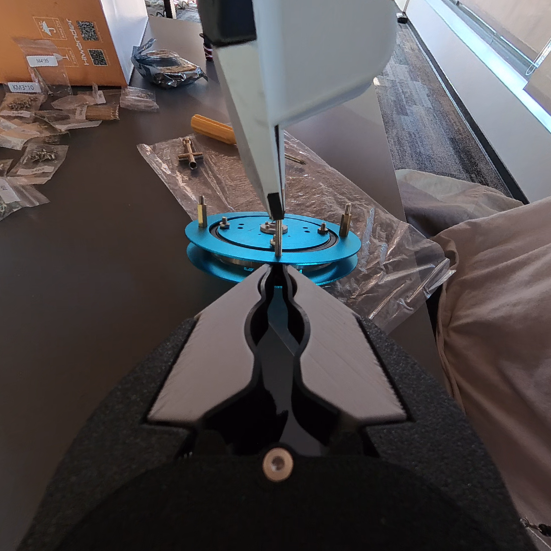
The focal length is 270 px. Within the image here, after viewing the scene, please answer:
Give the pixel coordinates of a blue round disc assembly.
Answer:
[235,238]

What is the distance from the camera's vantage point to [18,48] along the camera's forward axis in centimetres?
33.7

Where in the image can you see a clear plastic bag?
(370, 247)

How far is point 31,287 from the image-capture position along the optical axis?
19.5 centimetres

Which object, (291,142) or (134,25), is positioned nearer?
(291,142)

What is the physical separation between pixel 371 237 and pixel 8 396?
28.2 cm

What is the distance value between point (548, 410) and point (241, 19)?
0.246 metres

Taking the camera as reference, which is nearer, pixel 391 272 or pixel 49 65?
pixel 391 272

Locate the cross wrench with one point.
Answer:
[188, 154]

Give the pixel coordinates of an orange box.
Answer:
[30,35]

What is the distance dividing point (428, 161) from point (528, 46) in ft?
3.712

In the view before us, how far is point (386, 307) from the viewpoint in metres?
0.208

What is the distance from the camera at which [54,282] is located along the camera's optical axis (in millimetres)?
199

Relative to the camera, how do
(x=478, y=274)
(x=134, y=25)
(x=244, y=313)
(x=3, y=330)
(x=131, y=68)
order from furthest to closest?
1. (x=134, y=25)
2. (x=131, y=68)
3. (x=478, y=274)
4. (x=3, y=330)
5. (x=244, y=313)

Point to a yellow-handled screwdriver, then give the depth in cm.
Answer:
(211,128), 32.0 cm

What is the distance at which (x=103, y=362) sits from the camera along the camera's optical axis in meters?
0.168

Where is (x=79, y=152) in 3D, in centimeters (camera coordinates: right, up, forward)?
(-20.2, 12.6, 29.3)

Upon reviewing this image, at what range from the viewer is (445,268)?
0.237 meters

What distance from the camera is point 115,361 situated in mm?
169

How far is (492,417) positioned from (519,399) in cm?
2.0

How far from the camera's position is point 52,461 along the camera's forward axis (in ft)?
0.446

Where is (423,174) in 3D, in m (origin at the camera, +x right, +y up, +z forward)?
(0.253, 0.170, 0.461)

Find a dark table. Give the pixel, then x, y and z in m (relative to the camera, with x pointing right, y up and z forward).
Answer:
(65,282), at (-0.152, -0.006, 0.200)
